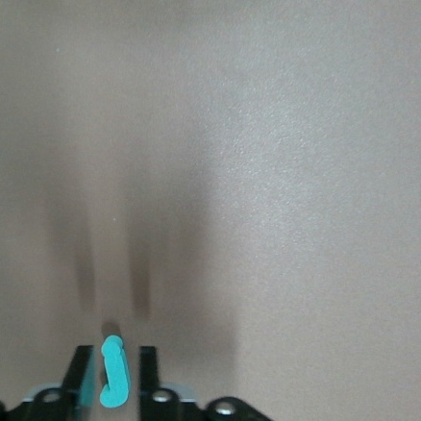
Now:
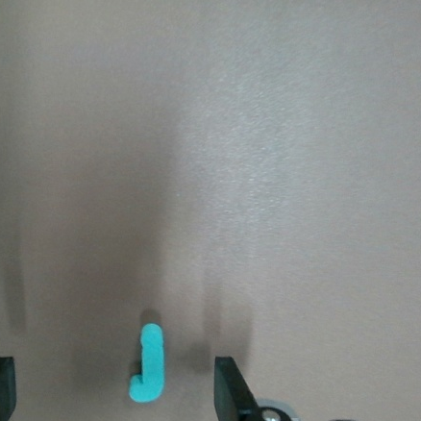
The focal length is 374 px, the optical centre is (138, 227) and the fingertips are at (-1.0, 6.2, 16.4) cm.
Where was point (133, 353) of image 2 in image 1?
[100, 364]
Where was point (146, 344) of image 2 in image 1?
[107, 355]
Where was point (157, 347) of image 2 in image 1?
[117, 356]
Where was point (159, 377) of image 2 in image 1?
[123, 382]
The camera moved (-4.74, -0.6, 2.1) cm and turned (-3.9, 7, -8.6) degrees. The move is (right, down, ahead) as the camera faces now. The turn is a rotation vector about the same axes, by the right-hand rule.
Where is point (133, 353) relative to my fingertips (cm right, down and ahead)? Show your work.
Match in image 1: (100, 364)
Lens distortion: small
Corrected for the turn = (100, 364) rotated by (3.9, -7, 8.6) degrees = (36, 328)
Shift in x = 36 − 133 = -97 px
Pixels from centre = 36 − 138 = -102 px
Depth = (focal length × move right − pixels from centre × move ahead) / shift = (374 × (-4.74) − (-102) × 2.1) / (-97) = (-1772.76 − (-214.2)) / (-97) = -1558.56 / (-97) = 16.1 cm
Right of the camera = (x − centre x) × depth / focal length = (133 − 138) × 16.1 / 374 = -0.2 cm
Down from the camera = (y − centre y) × depth / focal length = (353 − 227) × 16.1 / 374 = 5.4 cm
Offset = (right, down, depth) − fingertips = (-0.2, 5.4, 16.1) − (-1.0, 6.2, 16.4) = (0.8, -0.8, -0.3) cm
Is that point where the fingertips would close? yes
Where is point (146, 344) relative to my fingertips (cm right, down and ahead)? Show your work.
Match in image 1: (107, 355)
Lens distortion: small
Corrected for the turn = (107, 355) rotated by (3.9, -7, 8.6) degrees = (44, 320)
Shift in x = 44 − 146 = -102 px
Pixels from centre = 44 − 138 = -94 px
Depth = (focal length × move right − pixels from centre × move ahead) / shift = (374 × (-4.74) − (-94) × 2.1) / (-102) = (-1772.76 − (-197.4)) / (-102) = -1575.36 / (-102) = 15.4 cm
Right of the camera = (x − centre x) × depth / focal length = (146 − 138) × 15.4 / 374 = 0.3 cm
Down from the camera = (y − centre y) × depth / focal length = (344 − 227) × 15.4 / 374 = 4.8 cm
Offset = (right, down, depth) − fingertips = (0.3, 4.8, 15.4) − (-1.0, 6.2, 16.4) = (1.3, -1.4, -1.0) cm
Is that point where the fingertips would close? maybe
